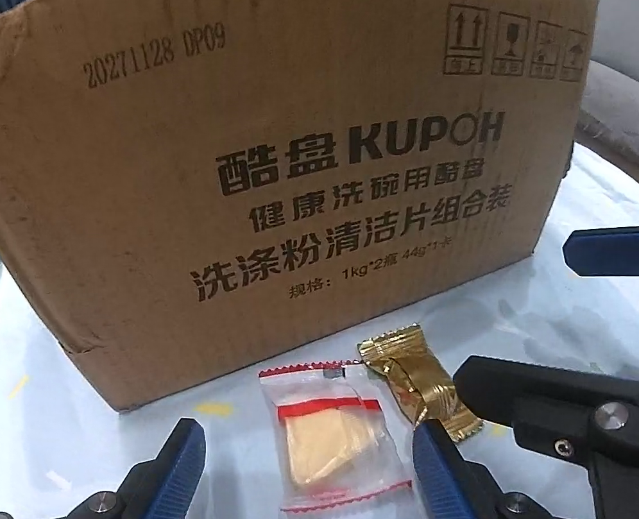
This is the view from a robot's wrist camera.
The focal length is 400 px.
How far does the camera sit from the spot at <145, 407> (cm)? 14.3
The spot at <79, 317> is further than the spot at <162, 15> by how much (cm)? 3.5
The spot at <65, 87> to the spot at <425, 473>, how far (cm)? 13.8
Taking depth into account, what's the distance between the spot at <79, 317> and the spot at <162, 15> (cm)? 8.9
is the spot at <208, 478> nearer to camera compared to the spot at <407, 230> Yes.
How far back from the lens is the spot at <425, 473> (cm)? 10.1
